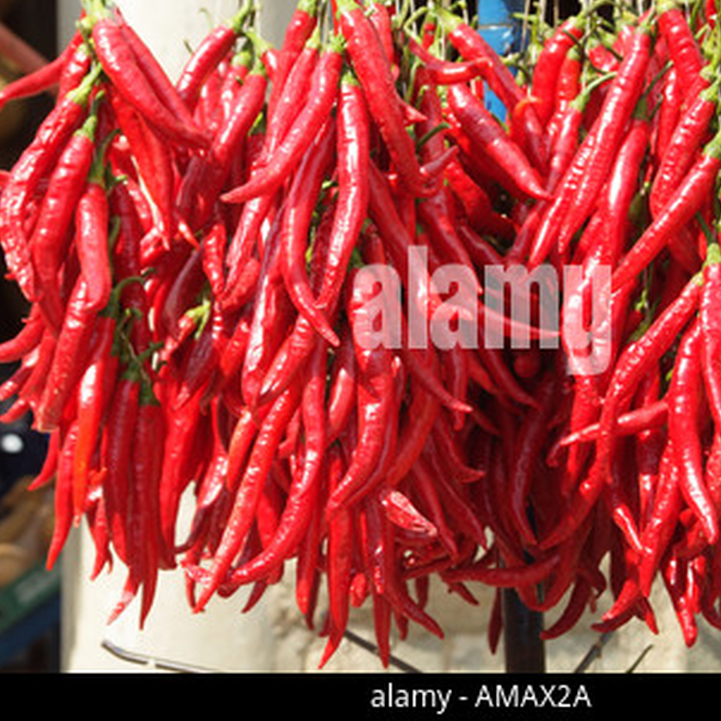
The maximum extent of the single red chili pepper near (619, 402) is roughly 13.5 centimetres.
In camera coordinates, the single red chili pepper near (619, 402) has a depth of 72.8 centimetres.
